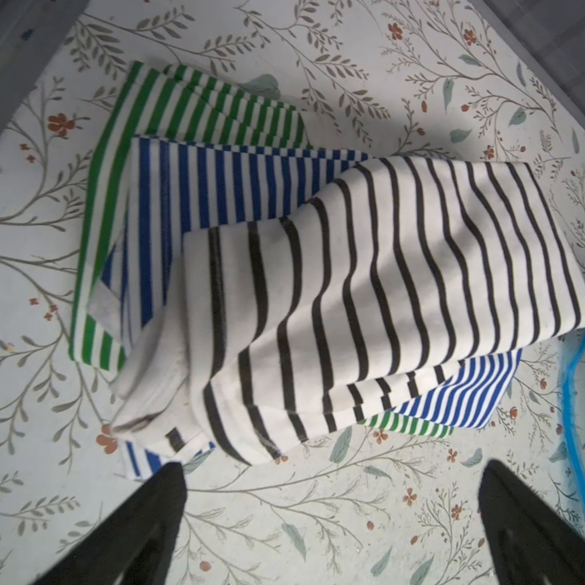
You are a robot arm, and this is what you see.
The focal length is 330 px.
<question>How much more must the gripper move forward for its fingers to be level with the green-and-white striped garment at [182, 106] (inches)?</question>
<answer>About 6.3 in.</answer>
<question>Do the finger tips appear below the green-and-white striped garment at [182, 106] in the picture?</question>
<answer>Yep.</answer>
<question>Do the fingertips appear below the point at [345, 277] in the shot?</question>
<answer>Yep.</answer>
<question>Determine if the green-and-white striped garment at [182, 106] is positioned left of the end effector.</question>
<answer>yep</answer>
